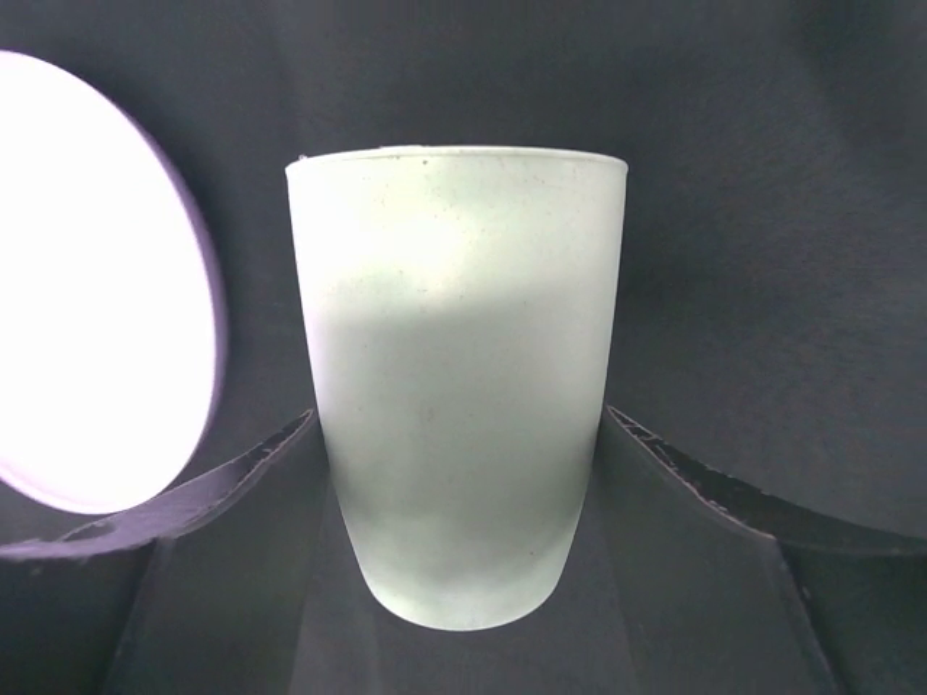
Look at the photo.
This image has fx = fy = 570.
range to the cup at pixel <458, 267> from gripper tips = 63 millimetres
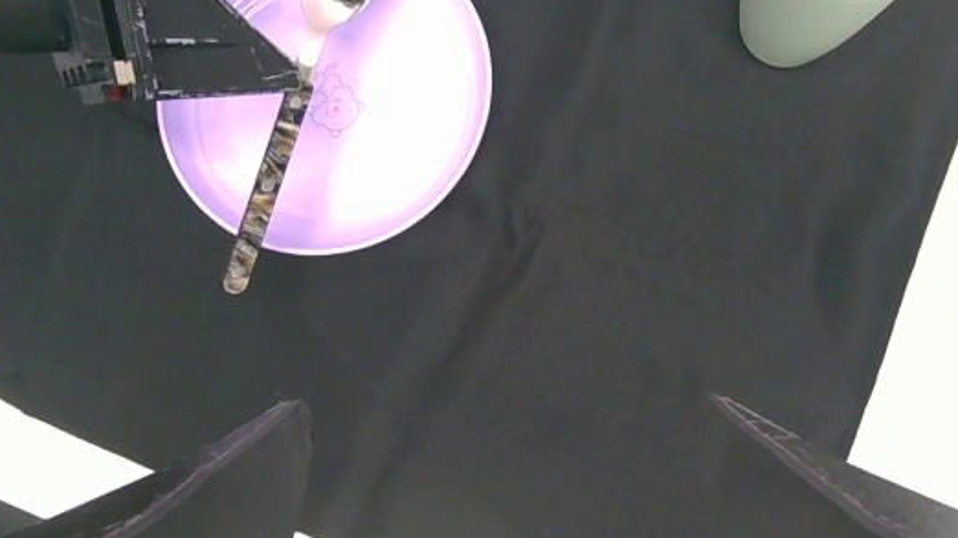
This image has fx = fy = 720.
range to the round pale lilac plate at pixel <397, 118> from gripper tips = 325 millimetres
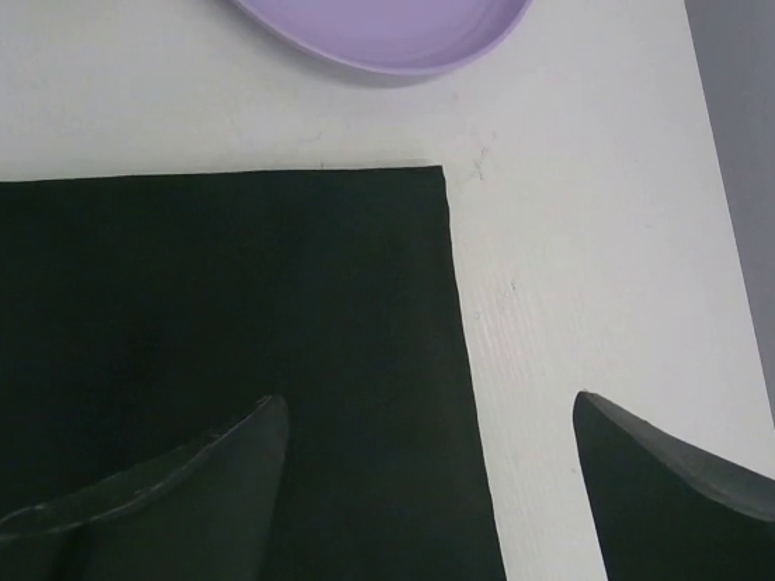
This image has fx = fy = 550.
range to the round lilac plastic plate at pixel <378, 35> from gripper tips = 211 millimetres
